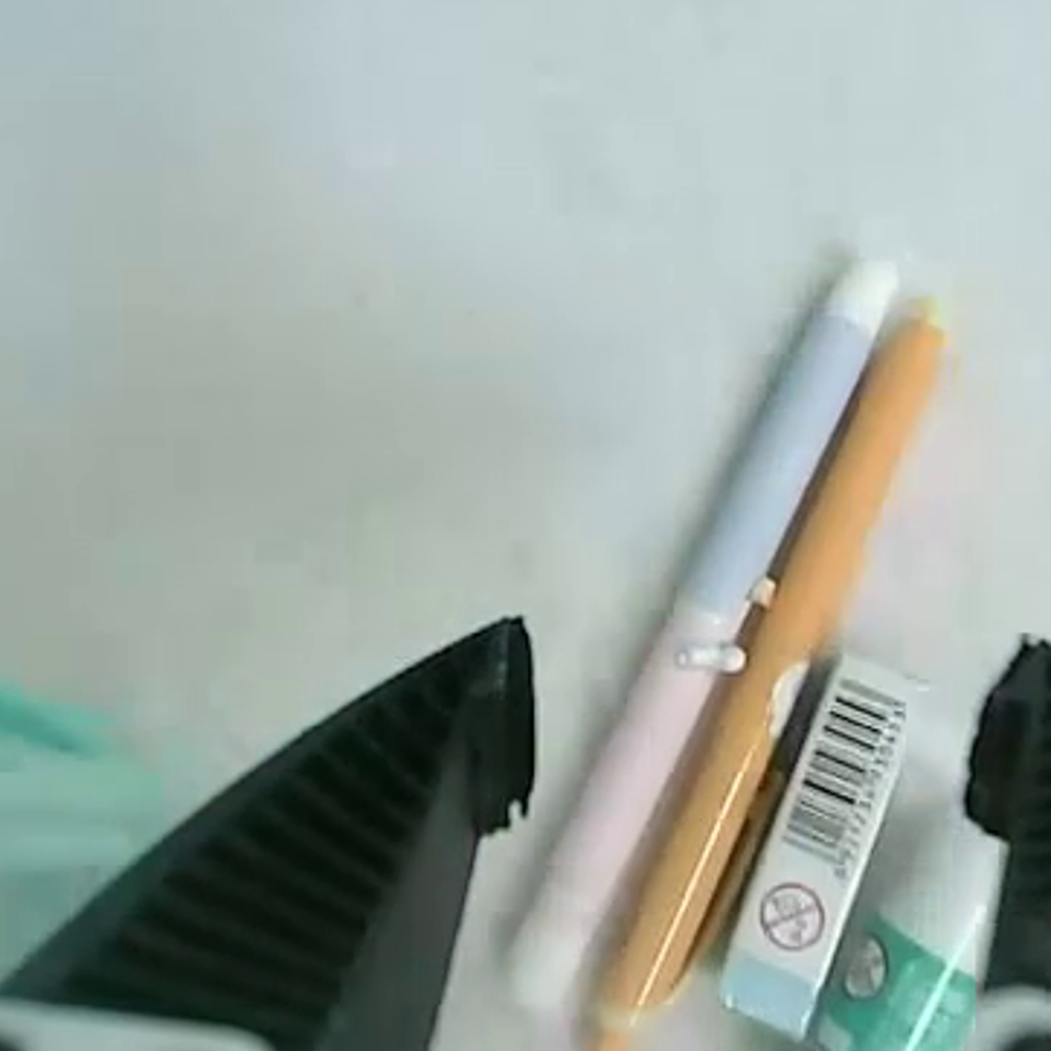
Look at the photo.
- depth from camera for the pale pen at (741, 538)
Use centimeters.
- It's 23.8cm away.
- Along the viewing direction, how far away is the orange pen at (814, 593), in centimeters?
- It's about 23.0cm away.
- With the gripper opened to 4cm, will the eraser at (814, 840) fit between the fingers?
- yes
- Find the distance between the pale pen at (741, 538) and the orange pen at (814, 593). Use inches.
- They're about 0.7in apart.
